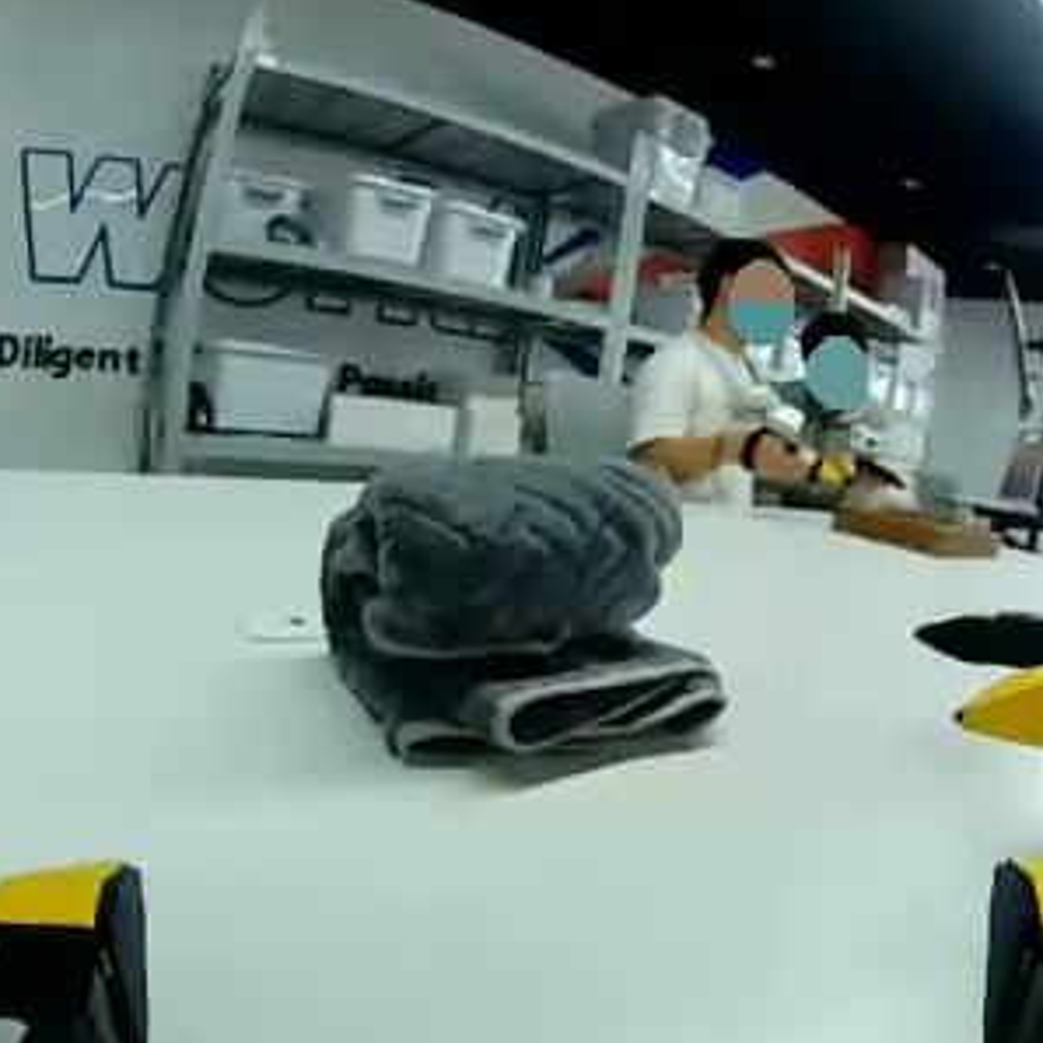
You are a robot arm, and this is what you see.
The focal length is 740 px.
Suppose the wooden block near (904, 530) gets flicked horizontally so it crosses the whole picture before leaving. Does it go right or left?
left
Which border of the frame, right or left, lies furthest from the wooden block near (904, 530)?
left
